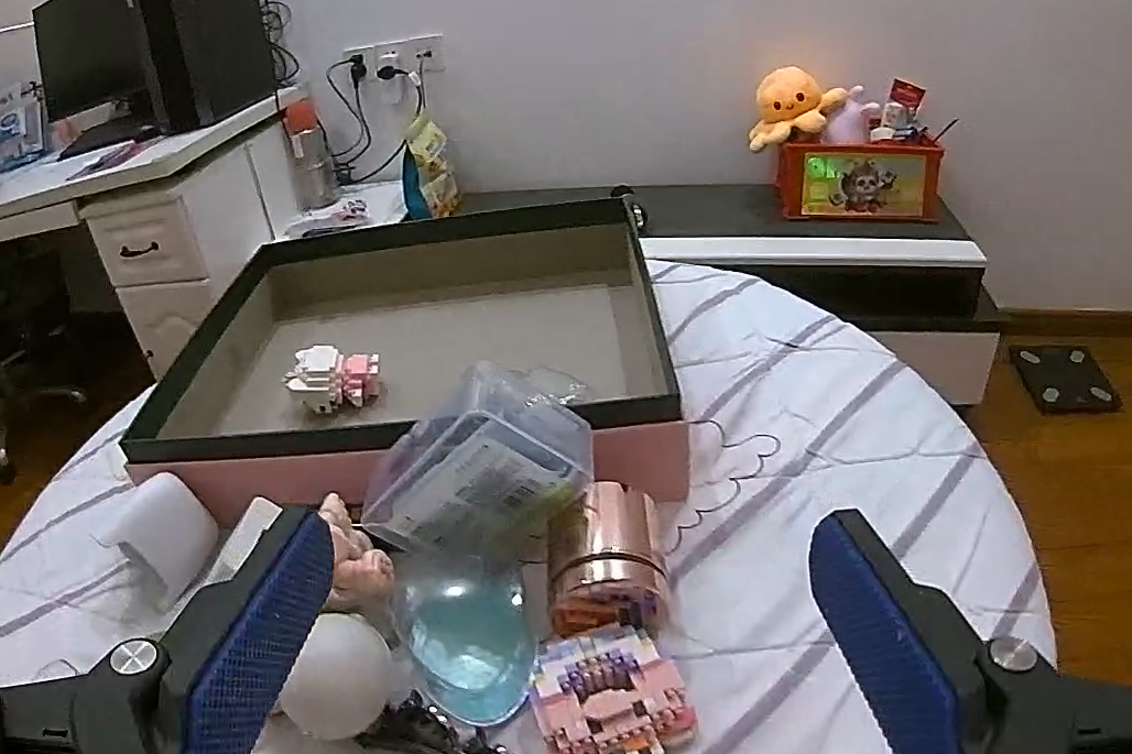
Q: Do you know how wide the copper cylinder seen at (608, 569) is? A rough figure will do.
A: 42 millimeters
